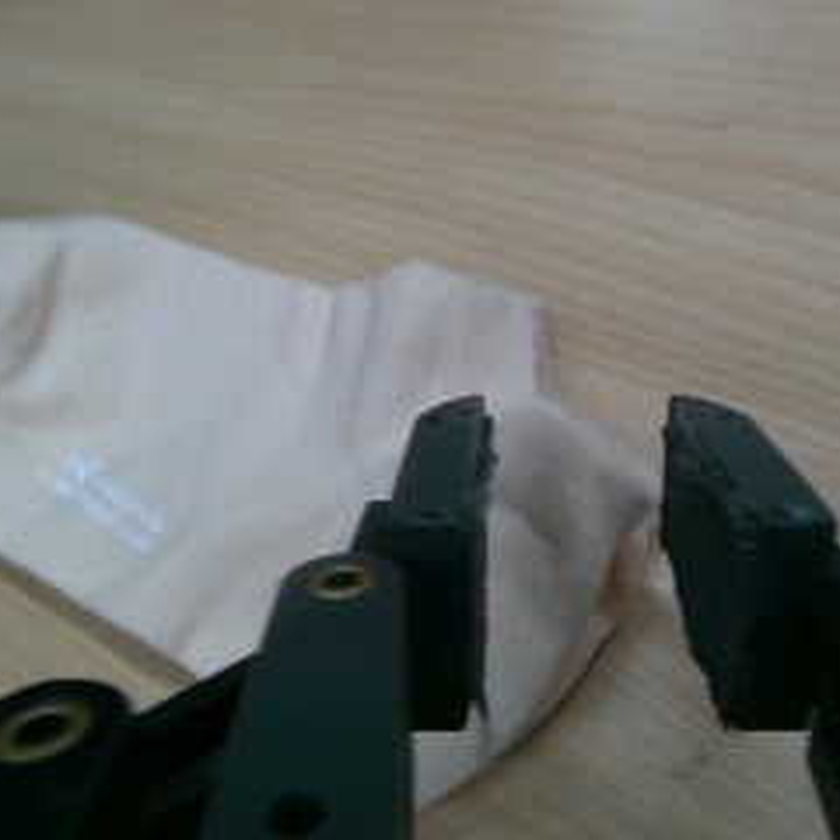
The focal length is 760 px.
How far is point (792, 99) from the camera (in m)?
0.20
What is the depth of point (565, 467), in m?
0.13
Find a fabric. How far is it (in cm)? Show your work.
Pixel: (145, 404)
Opposite edges: (131, 631), (329, 289)
Apparent size = sqrt((329 - 131)^2 + (631 - 289)^2) = 395 px
Actual size: about 8.6 cm
Distance from the camera = focal length * actual size / apparent size = 760 * 8.6 / 395 = 16.5 cm
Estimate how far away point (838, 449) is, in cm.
13.9
